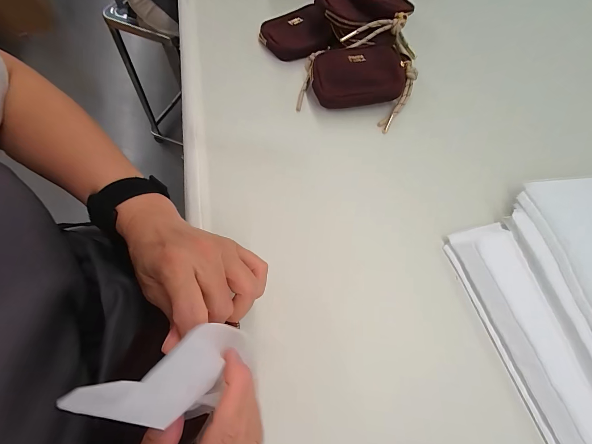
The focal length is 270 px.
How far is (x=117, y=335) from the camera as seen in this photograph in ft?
0.817

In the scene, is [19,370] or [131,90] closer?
[19,370]

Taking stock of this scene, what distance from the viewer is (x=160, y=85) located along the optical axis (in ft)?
4.889

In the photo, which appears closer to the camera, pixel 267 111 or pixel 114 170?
pixel 114 170

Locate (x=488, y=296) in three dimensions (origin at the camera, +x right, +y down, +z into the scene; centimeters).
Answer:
(18.8, 7.4, 27.0)

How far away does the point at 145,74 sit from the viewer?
1.458 m

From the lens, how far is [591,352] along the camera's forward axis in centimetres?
24.1

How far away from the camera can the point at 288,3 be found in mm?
455

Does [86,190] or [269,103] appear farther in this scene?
[269,103]

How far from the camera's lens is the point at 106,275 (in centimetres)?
25.9

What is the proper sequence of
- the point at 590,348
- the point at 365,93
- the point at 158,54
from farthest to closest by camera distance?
the point at 158,54 > the point at 365,93 > the point at 590,348

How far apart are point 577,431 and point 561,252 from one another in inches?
6.06

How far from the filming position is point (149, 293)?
20.6cm

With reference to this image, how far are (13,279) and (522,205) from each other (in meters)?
0.435

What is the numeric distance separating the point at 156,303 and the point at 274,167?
0.222 m

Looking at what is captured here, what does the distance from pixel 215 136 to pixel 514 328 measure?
385 millimetres

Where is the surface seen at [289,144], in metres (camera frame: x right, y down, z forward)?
(-0.009, -0.105, 0.372)

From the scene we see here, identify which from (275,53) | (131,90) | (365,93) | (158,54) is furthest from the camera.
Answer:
(131,90)

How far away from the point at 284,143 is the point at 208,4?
0.320 metres

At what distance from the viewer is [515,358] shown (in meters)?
0.247

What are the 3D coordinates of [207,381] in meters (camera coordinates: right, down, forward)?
(-0.051, 0.091, 0.154)

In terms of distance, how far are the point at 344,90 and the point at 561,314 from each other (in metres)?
0.330

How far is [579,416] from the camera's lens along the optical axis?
22.3cm
